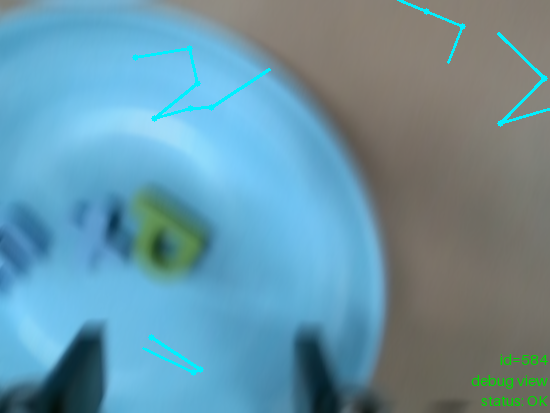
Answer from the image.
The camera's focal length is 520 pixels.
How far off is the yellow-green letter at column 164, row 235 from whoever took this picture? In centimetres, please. 19.8 cm
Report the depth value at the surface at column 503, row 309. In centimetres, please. 20.4 cm
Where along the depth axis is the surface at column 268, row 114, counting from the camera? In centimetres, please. 17.4 cm
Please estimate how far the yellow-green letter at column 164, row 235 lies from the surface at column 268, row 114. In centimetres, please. 6.4 cm
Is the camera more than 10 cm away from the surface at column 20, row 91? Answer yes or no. yes
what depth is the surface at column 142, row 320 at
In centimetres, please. 21.0 cm
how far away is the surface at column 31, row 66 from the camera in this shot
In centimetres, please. 17.9 cm
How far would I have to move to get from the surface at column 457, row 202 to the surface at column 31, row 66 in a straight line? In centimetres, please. 16.3 cm
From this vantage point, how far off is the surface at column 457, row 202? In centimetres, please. 19.5 cm
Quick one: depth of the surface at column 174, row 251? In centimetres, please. 20.0 cm
